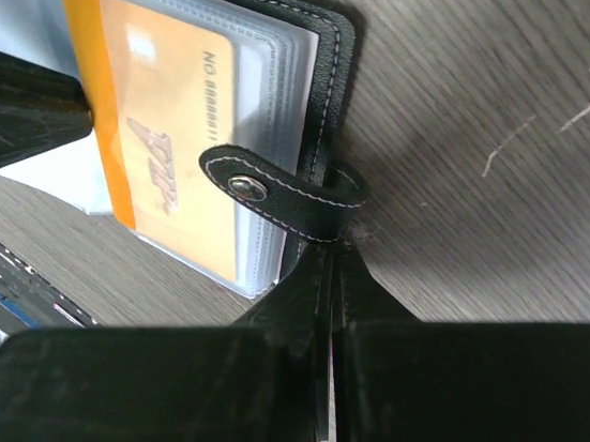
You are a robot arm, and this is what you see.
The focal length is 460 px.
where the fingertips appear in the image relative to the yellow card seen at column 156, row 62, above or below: below
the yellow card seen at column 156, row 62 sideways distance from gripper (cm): left: 4.3
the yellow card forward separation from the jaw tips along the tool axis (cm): 1.6
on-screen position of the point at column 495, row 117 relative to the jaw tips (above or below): above
